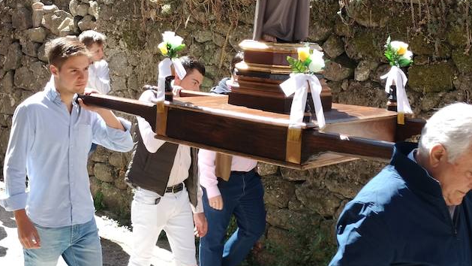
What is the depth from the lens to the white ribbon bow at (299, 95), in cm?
246.1
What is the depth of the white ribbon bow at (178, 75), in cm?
357.0
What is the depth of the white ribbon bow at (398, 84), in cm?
295.3
